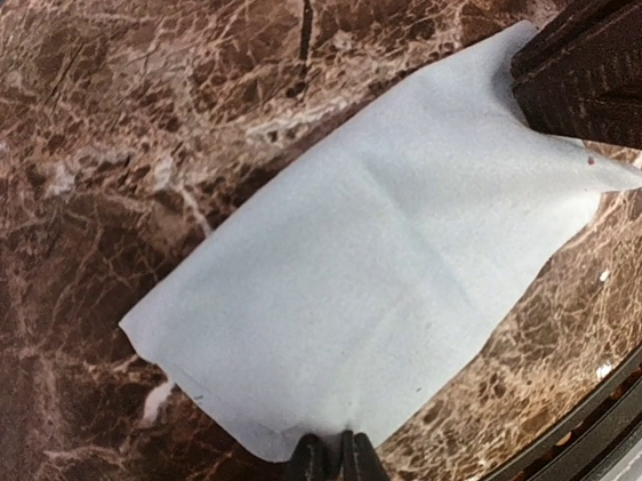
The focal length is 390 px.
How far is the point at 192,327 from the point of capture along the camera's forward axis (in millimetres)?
83

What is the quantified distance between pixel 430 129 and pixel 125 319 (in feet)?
0.269

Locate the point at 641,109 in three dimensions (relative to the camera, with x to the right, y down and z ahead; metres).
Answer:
(0.073, -0.030, 0.065)

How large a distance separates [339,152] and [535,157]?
0.050m

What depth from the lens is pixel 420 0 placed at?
88 millimetres

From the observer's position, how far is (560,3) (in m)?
0.097

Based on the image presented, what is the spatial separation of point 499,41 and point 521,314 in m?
0.078

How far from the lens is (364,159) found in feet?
0.272

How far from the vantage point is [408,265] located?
0.297ft

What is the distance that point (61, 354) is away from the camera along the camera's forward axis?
80 mm

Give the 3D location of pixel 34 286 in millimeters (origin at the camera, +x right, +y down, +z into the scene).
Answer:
(-69, 11, 77)

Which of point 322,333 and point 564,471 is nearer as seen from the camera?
point 322,333

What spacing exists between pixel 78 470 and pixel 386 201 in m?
0.110

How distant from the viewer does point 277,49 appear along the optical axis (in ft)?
0.272

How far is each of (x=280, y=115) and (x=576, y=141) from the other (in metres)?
0.083

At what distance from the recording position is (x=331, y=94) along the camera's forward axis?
8.6 centimetres

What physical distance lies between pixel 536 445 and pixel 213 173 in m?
0.135

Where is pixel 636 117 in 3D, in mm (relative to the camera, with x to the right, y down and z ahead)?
(73, -29, 67)

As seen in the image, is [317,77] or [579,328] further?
[579,328]

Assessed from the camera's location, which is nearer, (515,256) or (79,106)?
(79,106)

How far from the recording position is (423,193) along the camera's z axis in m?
0.087
